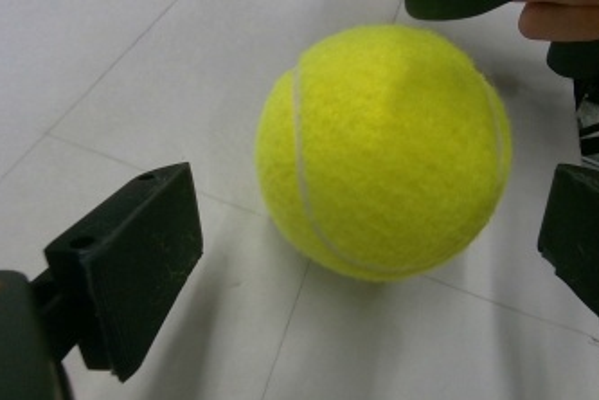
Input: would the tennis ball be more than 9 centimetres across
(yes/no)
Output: No
